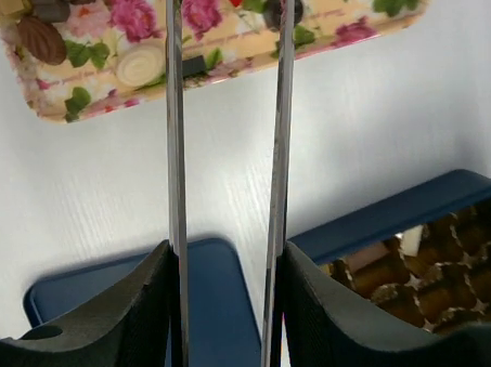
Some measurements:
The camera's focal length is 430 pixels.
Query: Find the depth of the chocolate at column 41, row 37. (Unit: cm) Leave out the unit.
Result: 28.5
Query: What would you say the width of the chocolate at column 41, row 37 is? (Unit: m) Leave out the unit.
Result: 0.024
